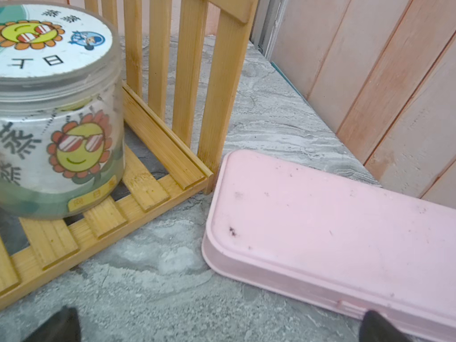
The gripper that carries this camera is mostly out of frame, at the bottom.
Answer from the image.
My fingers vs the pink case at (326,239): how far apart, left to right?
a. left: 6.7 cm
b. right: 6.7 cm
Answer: b
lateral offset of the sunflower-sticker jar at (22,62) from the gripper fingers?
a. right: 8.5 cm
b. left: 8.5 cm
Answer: b
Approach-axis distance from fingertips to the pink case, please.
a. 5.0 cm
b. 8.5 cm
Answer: b
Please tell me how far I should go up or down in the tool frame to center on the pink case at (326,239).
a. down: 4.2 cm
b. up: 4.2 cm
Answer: a
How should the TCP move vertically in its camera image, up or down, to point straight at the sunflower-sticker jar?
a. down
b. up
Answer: b
